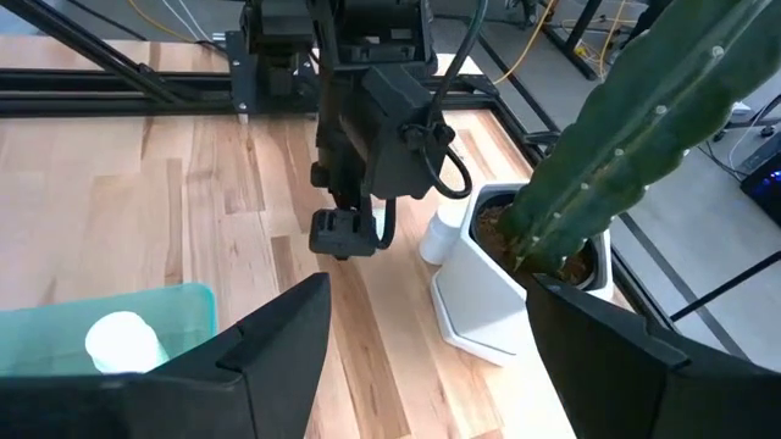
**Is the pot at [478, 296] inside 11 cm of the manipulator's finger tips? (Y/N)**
N

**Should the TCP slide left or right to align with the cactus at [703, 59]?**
Right

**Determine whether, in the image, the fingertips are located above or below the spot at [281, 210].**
Below

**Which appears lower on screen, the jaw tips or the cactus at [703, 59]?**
The jaw tips

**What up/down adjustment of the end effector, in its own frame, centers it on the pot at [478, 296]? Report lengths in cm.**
Down by 12.2 cm

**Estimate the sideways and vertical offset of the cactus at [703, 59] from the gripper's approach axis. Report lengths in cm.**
Right by 14.3 cm / up by 6.3 cm

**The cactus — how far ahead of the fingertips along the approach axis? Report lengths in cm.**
About 11.6 cm

